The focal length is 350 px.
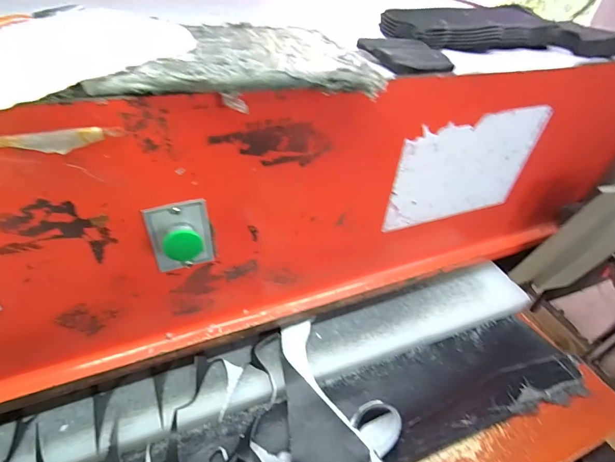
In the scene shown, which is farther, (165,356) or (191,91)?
(165,356)

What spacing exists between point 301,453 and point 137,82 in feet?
1.478

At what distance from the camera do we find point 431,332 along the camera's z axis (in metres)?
0.586

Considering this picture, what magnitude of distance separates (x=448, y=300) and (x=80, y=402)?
0.590 m

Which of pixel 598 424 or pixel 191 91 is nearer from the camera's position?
pixel 191 91

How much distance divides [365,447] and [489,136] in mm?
440

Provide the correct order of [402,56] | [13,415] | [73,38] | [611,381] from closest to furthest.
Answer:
1. [73,38]
2. [402,56]
3. [13,415]
4. [611,381]

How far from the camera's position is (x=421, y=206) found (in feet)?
1.715

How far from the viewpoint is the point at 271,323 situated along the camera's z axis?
0.527m

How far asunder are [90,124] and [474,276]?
0.656 m

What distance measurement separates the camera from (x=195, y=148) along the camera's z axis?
327mm

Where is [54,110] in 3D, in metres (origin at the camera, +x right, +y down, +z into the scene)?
(-0.190, -0.090, 0.263)

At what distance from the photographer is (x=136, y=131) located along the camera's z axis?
29.6 cm

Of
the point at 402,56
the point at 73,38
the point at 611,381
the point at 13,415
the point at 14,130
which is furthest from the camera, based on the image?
the point at 611,381

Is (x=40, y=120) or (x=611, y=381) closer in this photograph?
(x=40, y=120)

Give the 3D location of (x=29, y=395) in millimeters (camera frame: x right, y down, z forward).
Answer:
(-333, 198, 420)

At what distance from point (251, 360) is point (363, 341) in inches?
6.96

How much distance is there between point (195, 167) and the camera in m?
0.338

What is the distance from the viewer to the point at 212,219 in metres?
0.383

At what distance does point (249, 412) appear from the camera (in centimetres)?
49.9

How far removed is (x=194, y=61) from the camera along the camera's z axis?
1.022 ft

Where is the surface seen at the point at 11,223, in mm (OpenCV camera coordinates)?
(-259, -6, 305)

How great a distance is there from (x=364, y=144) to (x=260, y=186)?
0.419ft
